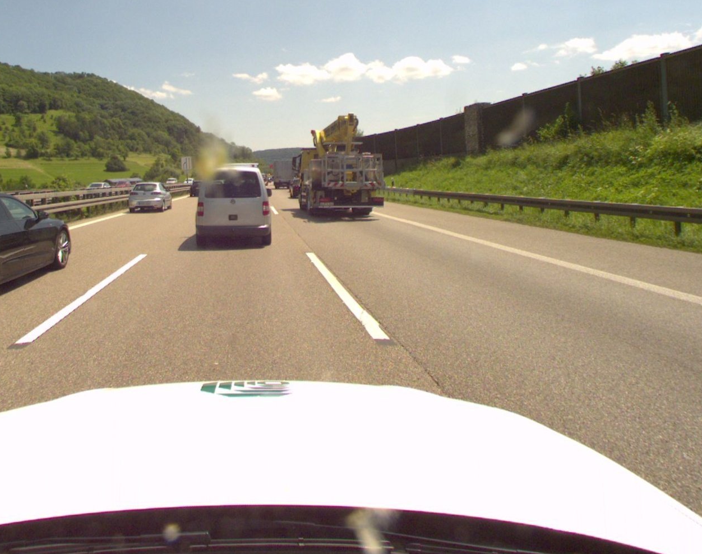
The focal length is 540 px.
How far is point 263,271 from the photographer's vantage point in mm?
8884

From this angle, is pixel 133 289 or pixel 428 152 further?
pixel 428 152

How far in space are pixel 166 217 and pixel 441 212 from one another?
11.0m

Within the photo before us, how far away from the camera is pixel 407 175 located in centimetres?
4539

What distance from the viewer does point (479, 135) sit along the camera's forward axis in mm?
37088

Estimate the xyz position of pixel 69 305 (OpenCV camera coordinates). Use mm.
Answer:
(-3432, 387, 6245)

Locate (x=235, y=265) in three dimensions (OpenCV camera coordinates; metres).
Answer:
(-2.04, -0.17, 9.37)

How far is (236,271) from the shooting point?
29.1 feet

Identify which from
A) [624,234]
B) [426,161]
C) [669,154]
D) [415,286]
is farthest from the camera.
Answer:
[426,161]

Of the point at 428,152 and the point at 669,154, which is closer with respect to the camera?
the point at 669,154

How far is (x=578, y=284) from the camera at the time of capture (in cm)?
827

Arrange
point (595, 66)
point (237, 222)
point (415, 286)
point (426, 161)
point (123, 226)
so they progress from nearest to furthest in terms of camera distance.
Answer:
point (415, 286)
point (237, 222)
point (123, 226)
point (595, 66)
point (426, 161)

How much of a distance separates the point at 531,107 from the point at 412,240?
21332 mm

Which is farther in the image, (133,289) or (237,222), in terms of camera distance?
(237,222)

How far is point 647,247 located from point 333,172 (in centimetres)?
1040

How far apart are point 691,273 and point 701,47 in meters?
15.5

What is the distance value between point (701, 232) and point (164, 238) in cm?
1160

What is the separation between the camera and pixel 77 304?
6293 millimetres

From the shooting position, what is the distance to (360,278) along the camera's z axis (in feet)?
27.3

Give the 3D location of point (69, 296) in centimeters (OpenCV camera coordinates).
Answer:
(-372, 31, 675)

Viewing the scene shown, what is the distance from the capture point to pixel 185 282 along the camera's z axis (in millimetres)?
7918

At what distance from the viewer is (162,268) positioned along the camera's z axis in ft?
29.3

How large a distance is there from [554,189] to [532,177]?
2679 millimetres
